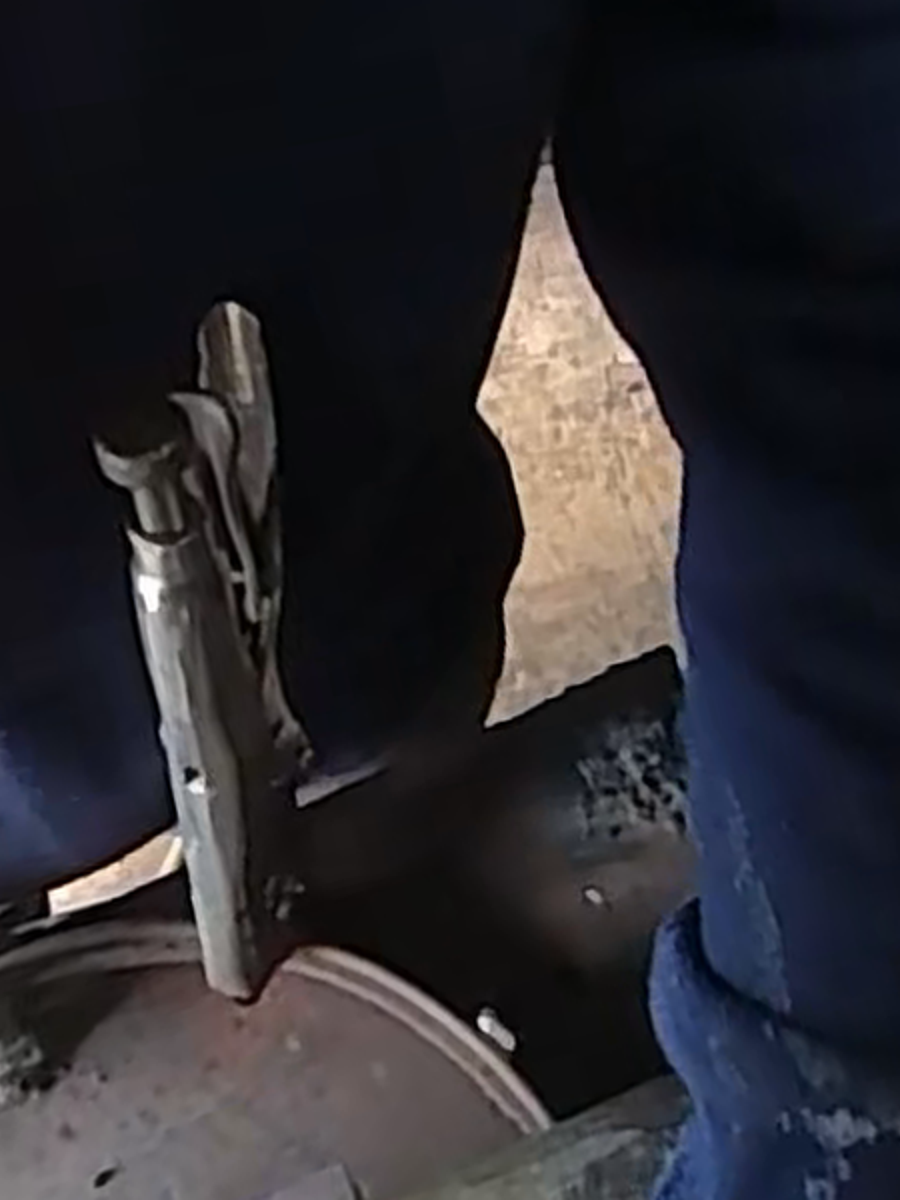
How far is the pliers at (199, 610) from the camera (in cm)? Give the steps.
Opposite edges: (173, 392), (259, 991)
Actual span across the line of sight ≈ 11.0 cm
Span in pixels = √((259 - 173)² + (991 - 392)²) = 605 px
Focal length ≈ 1510 px
Distance from the camera = focal length · actual span / span in pixels = 1510 · 11.0 / 605 = 27.5 cm
